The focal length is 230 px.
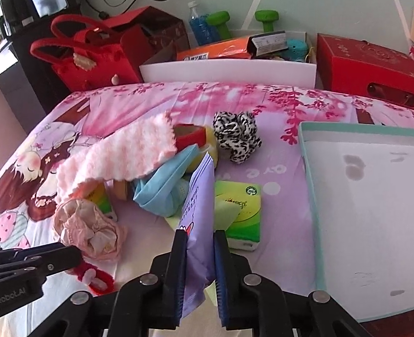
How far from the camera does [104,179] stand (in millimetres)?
194

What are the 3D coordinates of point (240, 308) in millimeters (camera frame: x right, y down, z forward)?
(12, 48, 67)

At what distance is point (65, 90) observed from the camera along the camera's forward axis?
63.9 centimetres

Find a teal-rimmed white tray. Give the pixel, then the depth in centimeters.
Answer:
[387,211], 18.5 centimeters

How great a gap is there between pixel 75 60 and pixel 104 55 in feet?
0.307

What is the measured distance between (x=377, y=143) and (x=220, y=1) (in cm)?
62.6

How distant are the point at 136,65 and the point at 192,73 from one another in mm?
147

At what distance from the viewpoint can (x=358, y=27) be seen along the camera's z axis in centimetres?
48.0

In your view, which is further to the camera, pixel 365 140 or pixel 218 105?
pixel 218 105

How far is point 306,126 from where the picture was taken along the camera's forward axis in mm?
267

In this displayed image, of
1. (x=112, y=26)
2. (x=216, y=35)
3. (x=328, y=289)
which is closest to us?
(x=328, y=289)

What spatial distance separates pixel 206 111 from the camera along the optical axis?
362 millimetres

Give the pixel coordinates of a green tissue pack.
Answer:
(242, 211)

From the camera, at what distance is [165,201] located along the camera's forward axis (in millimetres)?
193

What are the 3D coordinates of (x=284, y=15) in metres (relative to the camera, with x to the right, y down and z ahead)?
(0.243, -0.473, 0.554)

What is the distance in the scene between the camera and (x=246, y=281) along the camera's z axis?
0.077 meters

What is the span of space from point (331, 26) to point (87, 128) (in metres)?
0.729

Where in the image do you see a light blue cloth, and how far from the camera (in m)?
(161, 186), 0.189 m

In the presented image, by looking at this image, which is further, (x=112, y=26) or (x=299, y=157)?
(x=112, y=26)

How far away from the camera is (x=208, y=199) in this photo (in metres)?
0.130
